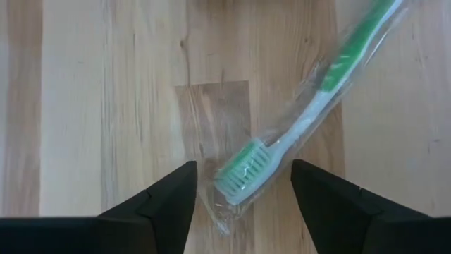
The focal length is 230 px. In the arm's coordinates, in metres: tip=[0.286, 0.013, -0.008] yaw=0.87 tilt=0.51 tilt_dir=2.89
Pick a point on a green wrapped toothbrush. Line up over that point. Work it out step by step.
Green wrapped toothbrush: at (299, 127)
Spot straight below the gripper: (248, 168)
Offset right in the image ≈ 0.025 m
Offset up in the image ≈ 0.020 m
Image right, in the arm's axes = (cos(yaw), sin(yaw)) = (cos(0.87), sin(0.87)) = (0.645, 0.764)
Image up, in the arm's axes = (-sin(yaw), cos(yaw)) = (-0.764, 0.645)
Move = offset right × image right + offset up × image up = 0.025 × (0.645, 0.764) + 0.020 × (-0.764, 0.645) = (0.001, 0.032) m
New position = tip + move = (0.286, 0.013) + (0.001, 0.032) = (0.287, 0.045) m
Distance to move = √(0.001² + 0.032²) = 0.032 m
Lined up already (within 0.02 m)? 0.032 ≥ 0.02, so no
